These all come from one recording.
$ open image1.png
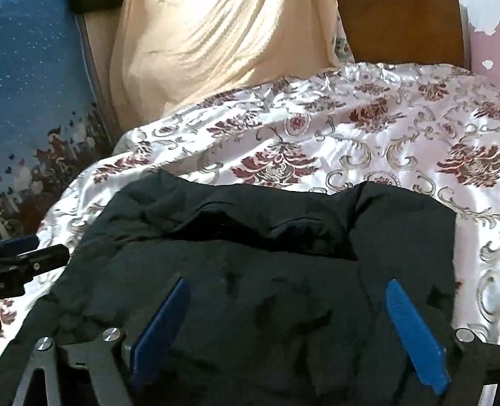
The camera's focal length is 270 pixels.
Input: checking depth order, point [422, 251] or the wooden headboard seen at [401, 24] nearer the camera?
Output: Point [422, 251]
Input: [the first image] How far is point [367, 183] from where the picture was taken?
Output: 31.1 cm
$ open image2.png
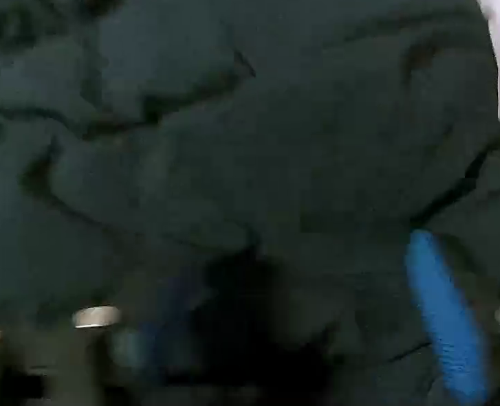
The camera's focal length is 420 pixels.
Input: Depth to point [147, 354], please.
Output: 6.9 cm
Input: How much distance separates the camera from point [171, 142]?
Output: 15.1 cm
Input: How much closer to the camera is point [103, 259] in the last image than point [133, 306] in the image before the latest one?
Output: 8.6 cm
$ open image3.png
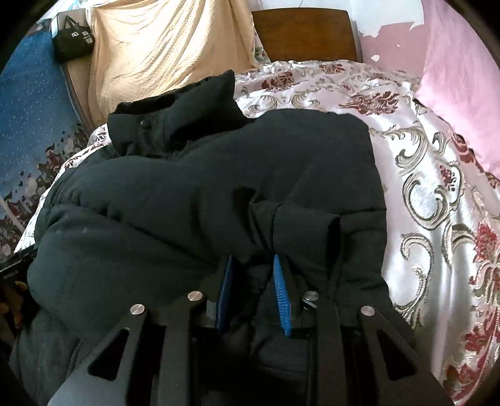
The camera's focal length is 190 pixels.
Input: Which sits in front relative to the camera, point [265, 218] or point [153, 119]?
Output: Point [265, 218]
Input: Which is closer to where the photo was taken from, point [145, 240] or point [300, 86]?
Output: Point [145, 240]
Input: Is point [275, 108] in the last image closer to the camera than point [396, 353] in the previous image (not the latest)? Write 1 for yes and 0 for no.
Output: 0
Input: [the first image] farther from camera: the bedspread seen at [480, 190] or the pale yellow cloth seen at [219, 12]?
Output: The pale yellow cloth
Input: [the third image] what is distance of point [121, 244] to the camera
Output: 10.1 cm
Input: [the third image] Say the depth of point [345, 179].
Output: 13.2 cm
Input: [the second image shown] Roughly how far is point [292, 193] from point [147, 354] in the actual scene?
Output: 7.4 cm
